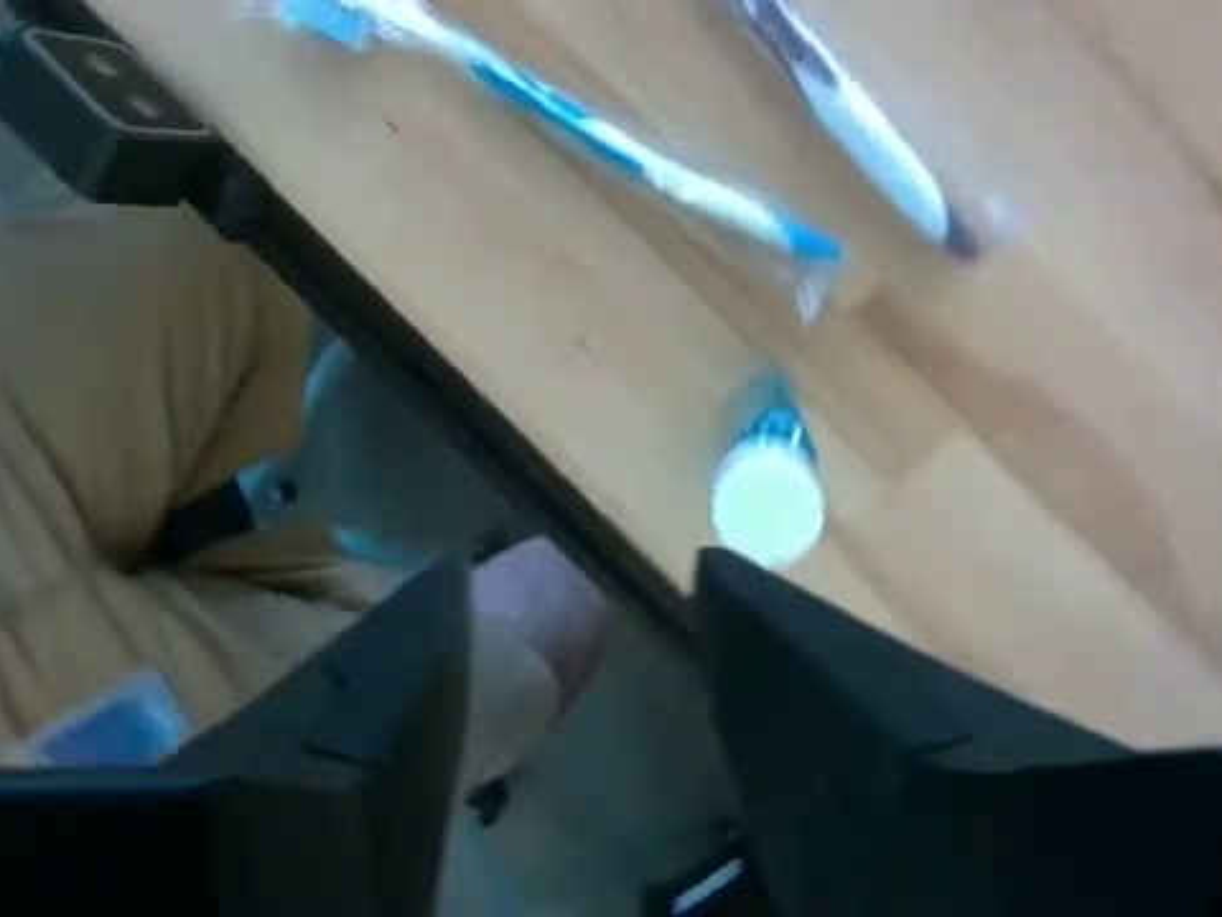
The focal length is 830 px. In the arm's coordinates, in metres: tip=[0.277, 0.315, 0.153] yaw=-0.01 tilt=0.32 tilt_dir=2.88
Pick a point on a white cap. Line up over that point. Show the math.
White cap: at (767, 485)
Spot straight below the gripper: (715, 372)
Gap right in the image: about 0.019 m
Gap up in the image: about -0.012 m
Image right, in the arm's axes = (cos(yaw), sin(yaw)) = (cos(-0.01), sin(-0.01)) = (1.000, -0.010)
Image up, in the arm's axes = (-sin(yaw), cos(yaw)) = (0.010, 1.000)
Move = gap right * image right + gap up * image up = 0.019 * (1.000, -0.010) + (-0.012) * (0.010, 1.000) = (0.019, -0.012) m
Target = tip + move = (0.277, 0.315) + (0.019, -0.012) = (0.296, 0.303) m
Length of the move = sqrt(0.019^2 + (-0.012)^2) = 0.022 m
Lined up before the move (within 0.02 m)? 0.022 >= 0.02, so no
